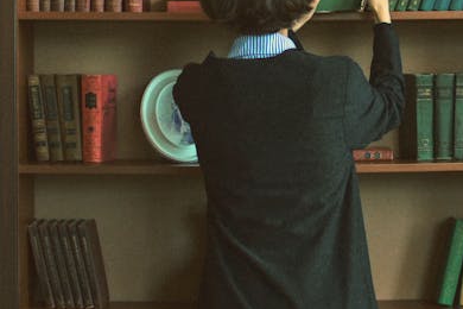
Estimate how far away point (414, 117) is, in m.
2.803
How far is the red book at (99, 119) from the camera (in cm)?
279.7
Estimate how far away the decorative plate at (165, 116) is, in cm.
283.0
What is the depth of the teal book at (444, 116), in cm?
280.5
